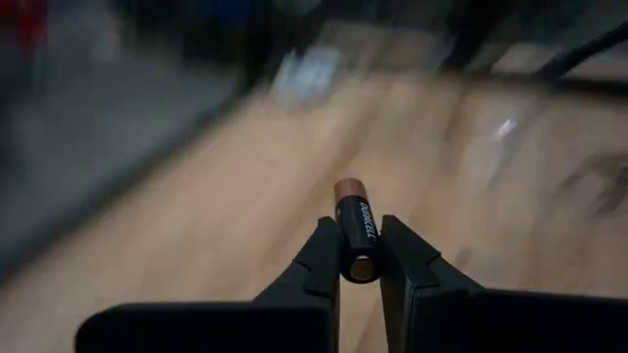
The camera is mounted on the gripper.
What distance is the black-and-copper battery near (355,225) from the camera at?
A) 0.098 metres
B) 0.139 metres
A)
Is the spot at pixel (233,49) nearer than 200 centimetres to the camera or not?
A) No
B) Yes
A)
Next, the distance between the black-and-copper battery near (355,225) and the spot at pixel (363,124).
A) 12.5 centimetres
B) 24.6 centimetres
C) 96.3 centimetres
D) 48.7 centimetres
D)
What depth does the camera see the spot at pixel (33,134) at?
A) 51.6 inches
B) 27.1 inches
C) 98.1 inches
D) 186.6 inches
C)
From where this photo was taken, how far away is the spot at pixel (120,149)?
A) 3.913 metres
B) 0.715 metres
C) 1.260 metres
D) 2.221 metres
D)
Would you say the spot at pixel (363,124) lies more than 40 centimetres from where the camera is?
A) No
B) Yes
B)
